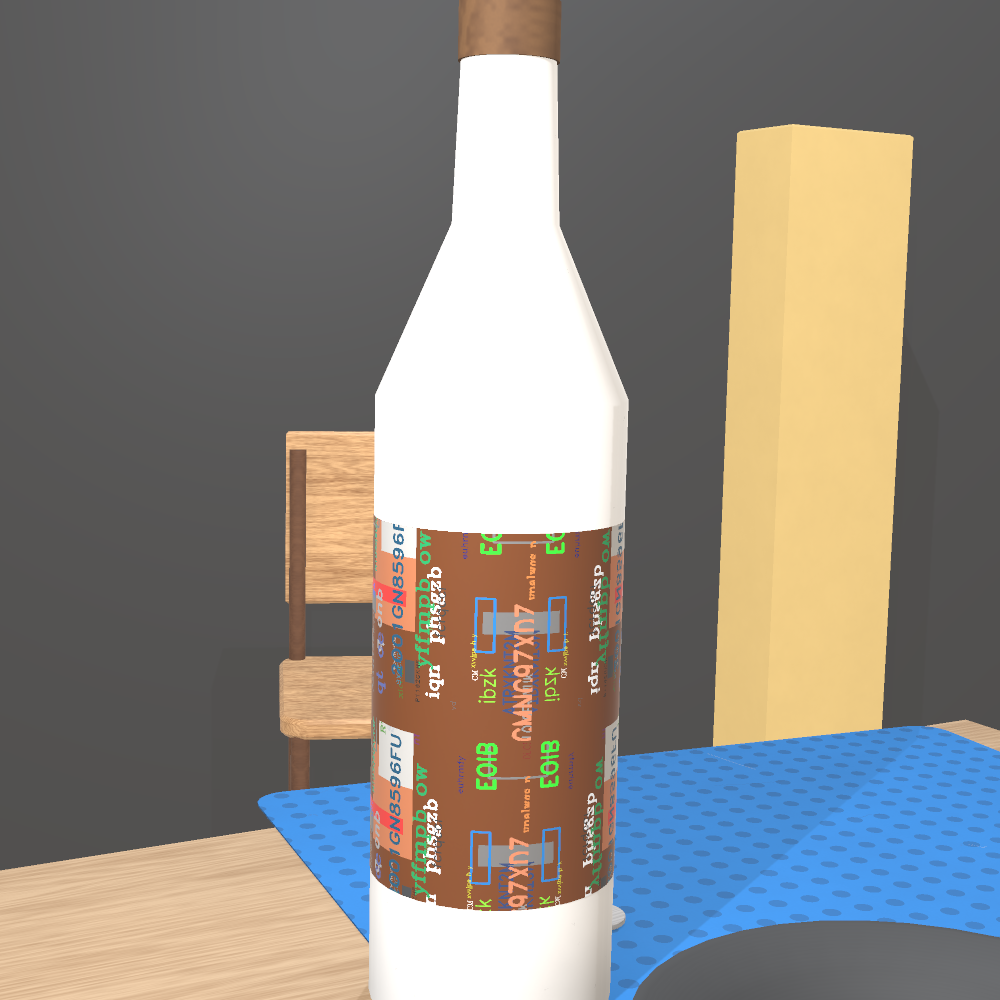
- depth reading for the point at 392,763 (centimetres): 46
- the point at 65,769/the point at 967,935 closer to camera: point at 967,935
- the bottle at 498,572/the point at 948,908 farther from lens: point at 948,908
